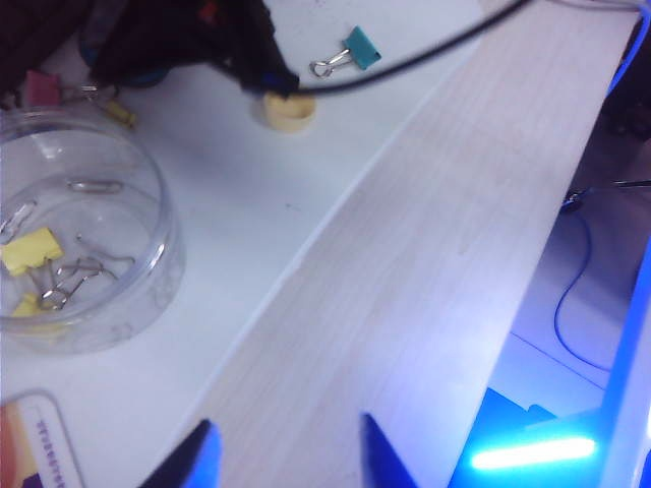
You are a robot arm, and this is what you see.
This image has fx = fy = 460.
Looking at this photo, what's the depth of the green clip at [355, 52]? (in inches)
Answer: Roughly 12.7 inches from the viewpoint.
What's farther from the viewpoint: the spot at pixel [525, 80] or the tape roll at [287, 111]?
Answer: The spot at pixel [525, 80] is further.
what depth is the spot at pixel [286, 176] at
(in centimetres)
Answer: Estimated at 28.9 centimetres.
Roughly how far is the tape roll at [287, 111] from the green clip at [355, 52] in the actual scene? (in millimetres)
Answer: Roughly 70 millimetres in a straight line.
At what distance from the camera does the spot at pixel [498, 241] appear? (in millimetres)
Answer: Approximately 369 millimetres.
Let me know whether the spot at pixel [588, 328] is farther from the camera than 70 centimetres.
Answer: yes
